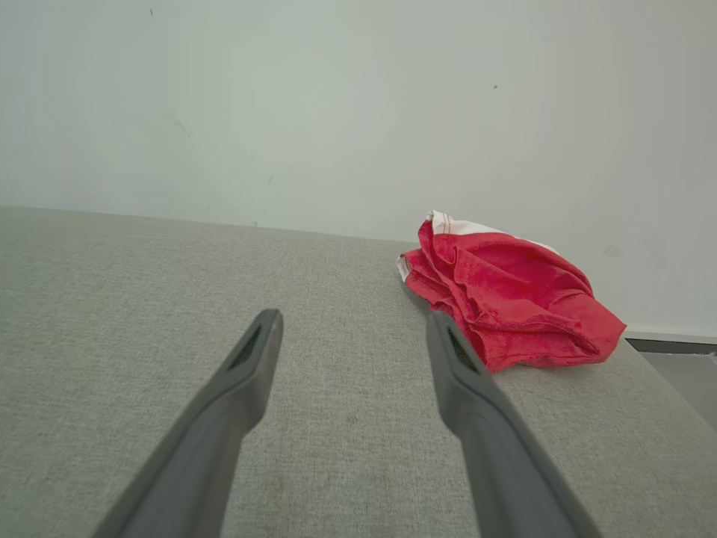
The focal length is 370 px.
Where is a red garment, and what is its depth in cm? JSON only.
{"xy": [490, 277], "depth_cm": 30.7}
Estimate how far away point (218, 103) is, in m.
0.610
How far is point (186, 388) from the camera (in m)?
0.213
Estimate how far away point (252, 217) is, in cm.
71.1
